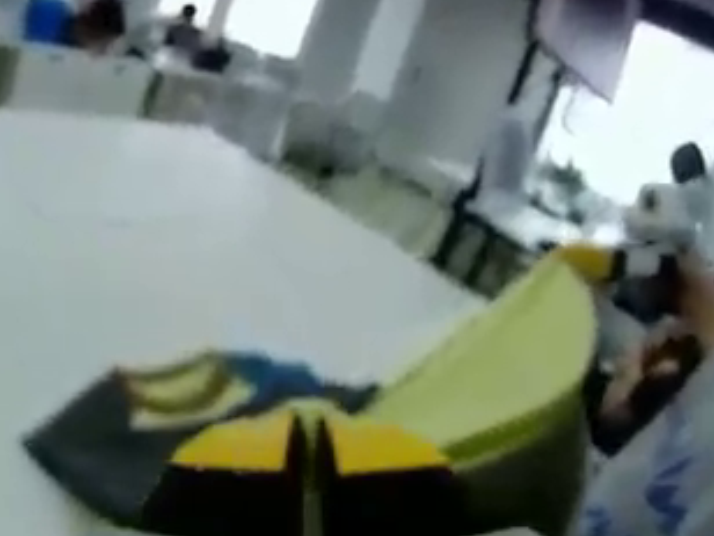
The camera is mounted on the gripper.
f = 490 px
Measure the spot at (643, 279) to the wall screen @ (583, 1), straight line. 78 cm
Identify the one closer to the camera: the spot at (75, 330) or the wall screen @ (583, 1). the spot at (75, 330)
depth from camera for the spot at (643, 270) 40 cm
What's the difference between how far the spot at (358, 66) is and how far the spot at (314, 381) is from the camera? 383 cm
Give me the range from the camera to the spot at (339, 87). 448 cm
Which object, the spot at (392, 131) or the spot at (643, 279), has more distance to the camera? the spot at (392, 131)
